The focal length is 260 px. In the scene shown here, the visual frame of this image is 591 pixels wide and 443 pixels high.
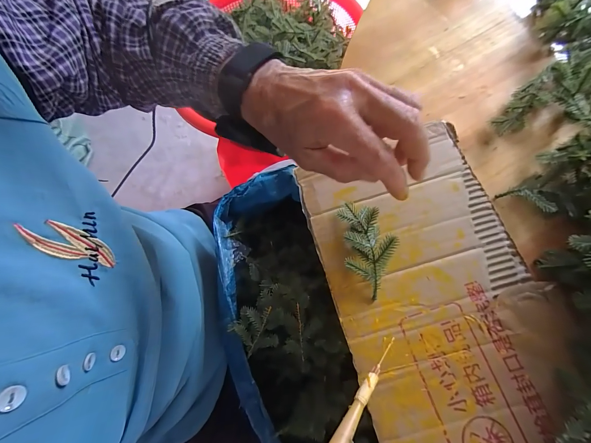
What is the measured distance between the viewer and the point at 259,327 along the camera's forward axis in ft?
0.992

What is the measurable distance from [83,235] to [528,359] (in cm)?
37.5

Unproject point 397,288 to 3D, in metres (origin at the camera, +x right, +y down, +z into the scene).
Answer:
(0.094, 0.061, 0.240)

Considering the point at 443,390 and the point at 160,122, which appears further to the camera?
the point at 160,122

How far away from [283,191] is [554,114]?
0.316 meters

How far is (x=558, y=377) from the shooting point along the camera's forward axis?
8.05 inches

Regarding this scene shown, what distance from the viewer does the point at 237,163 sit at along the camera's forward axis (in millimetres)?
654

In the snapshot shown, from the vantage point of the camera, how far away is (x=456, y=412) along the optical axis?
0.679 feet

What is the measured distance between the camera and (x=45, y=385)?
0.172 m

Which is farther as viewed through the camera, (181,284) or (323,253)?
(181,284)

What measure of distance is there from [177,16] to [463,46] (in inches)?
12.62

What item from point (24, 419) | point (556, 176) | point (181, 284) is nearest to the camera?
point (24, 419)

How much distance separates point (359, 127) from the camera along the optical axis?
6.48 inches

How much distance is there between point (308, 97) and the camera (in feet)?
0.554

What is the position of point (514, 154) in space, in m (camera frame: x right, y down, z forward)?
(0.225, -0.069, 0.270)

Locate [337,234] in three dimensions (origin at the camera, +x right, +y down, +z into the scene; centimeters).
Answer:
(4.2, 1.3, 26.2)

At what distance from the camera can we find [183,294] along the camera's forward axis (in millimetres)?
320

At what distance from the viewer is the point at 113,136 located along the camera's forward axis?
1262 mm

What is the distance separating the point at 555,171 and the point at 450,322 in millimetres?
167

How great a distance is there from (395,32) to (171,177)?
3.517ft

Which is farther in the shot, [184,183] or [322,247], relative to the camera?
[184,183]

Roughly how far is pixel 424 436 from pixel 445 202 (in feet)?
0.653

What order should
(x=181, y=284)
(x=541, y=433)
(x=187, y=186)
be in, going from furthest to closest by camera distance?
(x=187, y=186) → (x=181, y=284) → (x=541, y=433)
